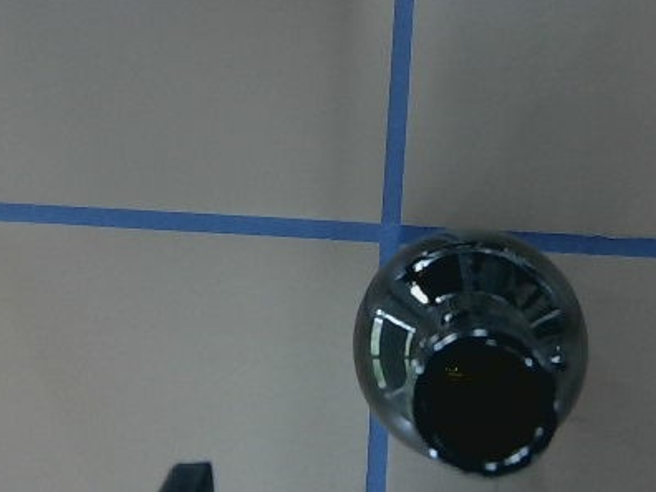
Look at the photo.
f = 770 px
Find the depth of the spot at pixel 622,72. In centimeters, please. 37.5
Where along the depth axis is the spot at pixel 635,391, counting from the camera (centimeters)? 37.0
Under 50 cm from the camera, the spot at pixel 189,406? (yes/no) Yes
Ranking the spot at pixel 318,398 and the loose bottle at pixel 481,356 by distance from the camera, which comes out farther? spot at pixel 318,398
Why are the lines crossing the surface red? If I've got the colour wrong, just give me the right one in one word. Blue
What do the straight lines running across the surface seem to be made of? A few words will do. Adhesive tape
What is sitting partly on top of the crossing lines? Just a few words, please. A shiny, rounded bottle
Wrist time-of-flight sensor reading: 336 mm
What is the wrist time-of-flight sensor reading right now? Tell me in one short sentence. The wrist time-of-flight sensor reads 336 mm.
